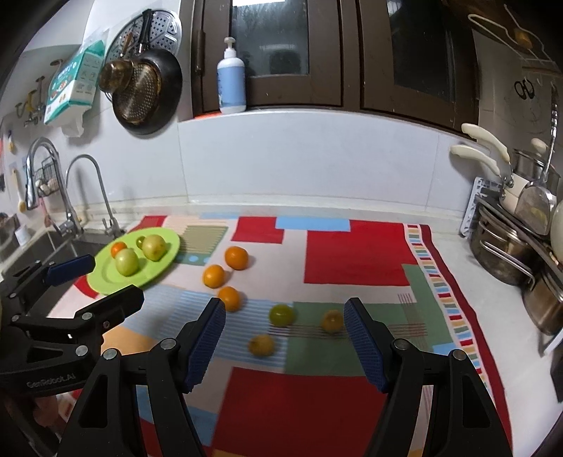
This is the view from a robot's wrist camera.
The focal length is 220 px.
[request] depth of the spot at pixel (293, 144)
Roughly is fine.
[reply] 0.41m
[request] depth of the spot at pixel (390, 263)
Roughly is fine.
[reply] 0.35m
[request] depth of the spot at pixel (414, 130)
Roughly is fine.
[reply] 0.35m
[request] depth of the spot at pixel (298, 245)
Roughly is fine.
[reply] 0.41m
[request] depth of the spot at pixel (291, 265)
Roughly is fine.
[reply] 0.36m
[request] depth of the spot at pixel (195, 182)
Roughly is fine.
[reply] 0.47m
